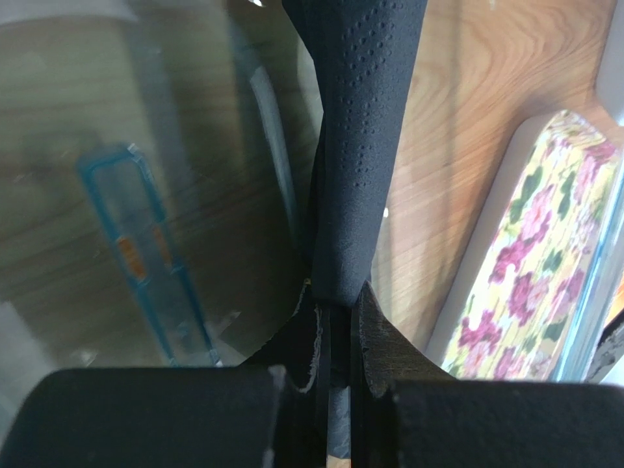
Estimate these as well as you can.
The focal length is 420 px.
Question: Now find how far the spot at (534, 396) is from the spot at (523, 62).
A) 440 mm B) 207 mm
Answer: B) 207 mm

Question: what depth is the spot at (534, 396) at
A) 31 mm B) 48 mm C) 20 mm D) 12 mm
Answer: A) 31 mm

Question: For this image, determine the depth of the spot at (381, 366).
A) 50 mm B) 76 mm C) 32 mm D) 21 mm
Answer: B) 76 mm

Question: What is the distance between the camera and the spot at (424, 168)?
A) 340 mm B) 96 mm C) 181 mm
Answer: C) 181 mm

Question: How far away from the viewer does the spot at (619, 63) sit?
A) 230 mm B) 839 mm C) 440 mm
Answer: A) 230 mm

